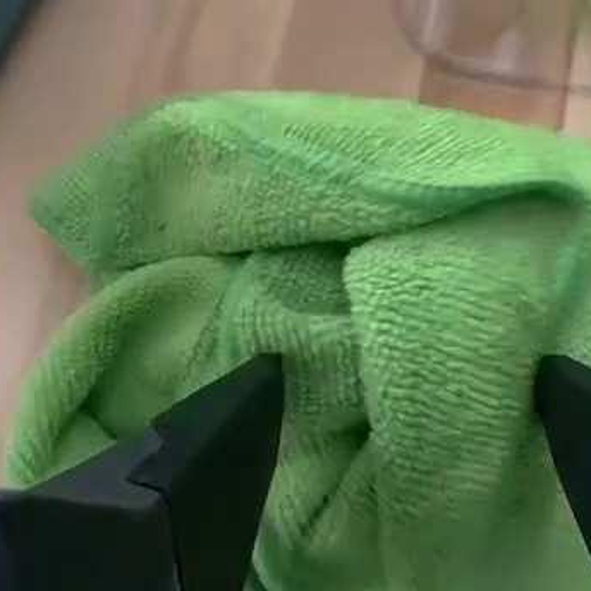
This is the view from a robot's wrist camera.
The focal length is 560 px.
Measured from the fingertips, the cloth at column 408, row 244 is 27 mm away.
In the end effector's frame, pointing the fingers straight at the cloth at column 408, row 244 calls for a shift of 2 mm left and 25 mm up.
